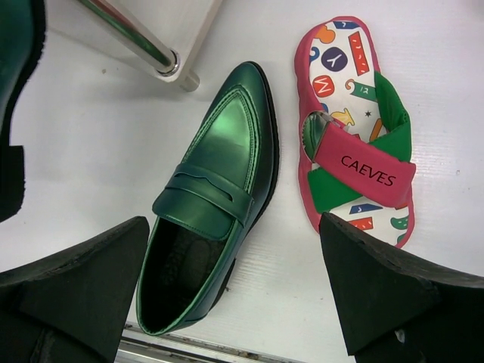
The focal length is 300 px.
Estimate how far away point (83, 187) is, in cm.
41.5
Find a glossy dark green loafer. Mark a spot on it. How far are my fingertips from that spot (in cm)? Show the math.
Where the fingertips would meet: at (232, 222), depth ≈ 14.9 cm
Glossy dark green loafer: at (217, 193), depth ≈ 29.3 cm
Ahead = object depth − fingertip depth = 29.3 − 14.9 = 14.4 cm
Right of the fingertips ≈ -2.0 cm
Down from the fingertips ≈ -1.0 cm
Total distance = √(ahead² + right² + down²) = √(14.4² + (-2.0)² + (-1.0)²) = 14.6 cm
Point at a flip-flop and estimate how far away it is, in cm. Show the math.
Position in the image: (357, 170)
Edges: (299, 134), (410, 130)
Apparent size = √((410 − 299)² + (134 − 130)²) = 111 px
Actual size ≈ 9.8 cm
Depth = focal length × actual size / apparent size = 300 × 9.8 / 111 = 26.5 cm
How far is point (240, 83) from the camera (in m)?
0.312
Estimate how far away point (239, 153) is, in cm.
31.1
